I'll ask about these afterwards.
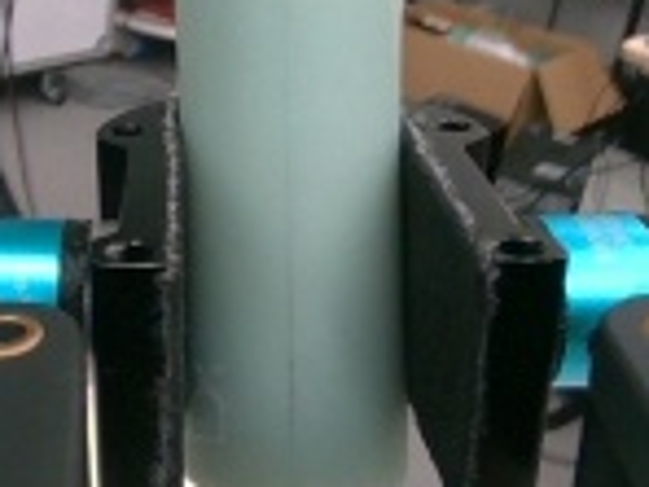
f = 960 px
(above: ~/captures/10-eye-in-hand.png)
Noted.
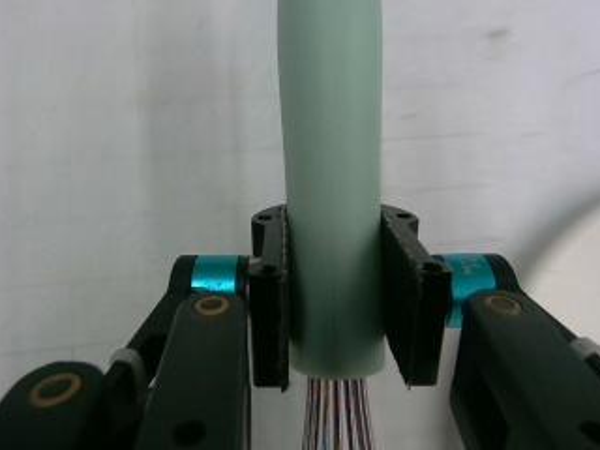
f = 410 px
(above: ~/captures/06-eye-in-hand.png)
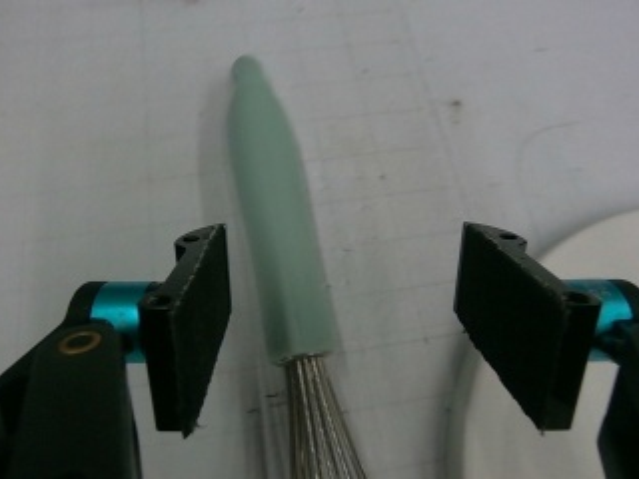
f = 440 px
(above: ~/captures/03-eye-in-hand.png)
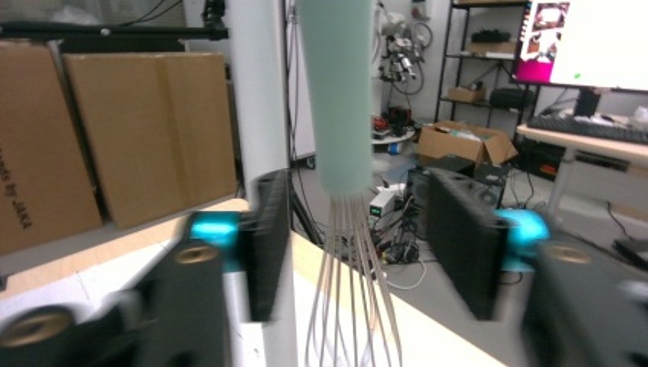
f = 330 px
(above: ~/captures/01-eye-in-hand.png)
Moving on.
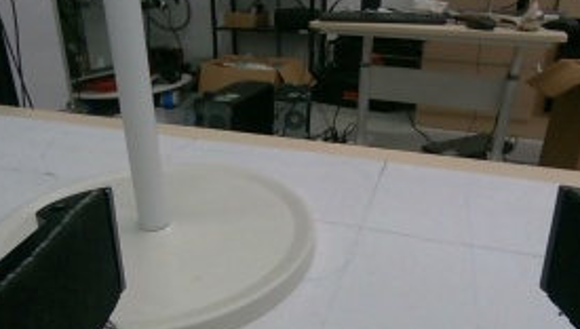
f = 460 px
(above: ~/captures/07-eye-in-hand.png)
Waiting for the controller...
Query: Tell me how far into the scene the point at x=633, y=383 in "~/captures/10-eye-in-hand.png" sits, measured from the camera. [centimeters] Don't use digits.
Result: seven centimetres
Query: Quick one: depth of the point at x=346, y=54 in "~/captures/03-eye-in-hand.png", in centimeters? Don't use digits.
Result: twenty centimetres
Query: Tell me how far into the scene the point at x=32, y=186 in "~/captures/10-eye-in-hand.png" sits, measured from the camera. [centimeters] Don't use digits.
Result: two hundred eighteen centimetres
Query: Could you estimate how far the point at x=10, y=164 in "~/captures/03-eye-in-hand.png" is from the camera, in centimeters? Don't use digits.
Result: seventeen centimetres
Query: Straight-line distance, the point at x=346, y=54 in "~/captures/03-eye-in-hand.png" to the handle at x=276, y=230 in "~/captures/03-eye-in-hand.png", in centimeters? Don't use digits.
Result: ten centimetres
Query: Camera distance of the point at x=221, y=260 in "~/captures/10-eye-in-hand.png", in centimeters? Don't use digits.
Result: nine centimetres
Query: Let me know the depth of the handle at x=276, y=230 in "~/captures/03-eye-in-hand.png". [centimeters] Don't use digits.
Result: sixteen centimetres
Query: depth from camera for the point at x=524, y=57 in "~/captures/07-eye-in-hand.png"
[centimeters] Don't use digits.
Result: two hundred thirty-six centimetres
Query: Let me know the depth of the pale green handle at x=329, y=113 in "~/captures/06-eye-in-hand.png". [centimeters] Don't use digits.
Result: nine centimetres
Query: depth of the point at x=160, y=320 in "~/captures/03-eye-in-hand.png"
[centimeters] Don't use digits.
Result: seven centimetres
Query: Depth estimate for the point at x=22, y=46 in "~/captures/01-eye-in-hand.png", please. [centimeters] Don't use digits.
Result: one hundred forty-five centimetres
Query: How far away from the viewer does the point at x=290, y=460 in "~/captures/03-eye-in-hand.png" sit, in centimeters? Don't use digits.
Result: fourteen centimetres
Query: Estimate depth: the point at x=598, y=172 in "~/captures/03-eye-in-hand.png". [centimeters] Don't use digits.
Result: nineteen centimetres
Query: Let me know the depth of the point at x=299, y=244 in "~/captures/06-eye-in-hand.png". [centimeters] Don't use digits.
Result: nine centimetres
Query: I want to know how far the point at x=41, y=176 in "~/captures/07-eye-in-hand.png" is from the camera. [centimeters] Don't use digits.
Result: forty centimetres
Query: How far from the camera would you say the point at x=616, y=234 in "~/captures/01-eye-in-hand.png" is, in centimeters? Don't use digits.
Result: one hundred seventy-nine centimetres
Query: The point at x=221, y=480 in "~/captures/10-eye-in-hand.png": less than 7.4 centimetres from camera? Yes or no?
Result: no
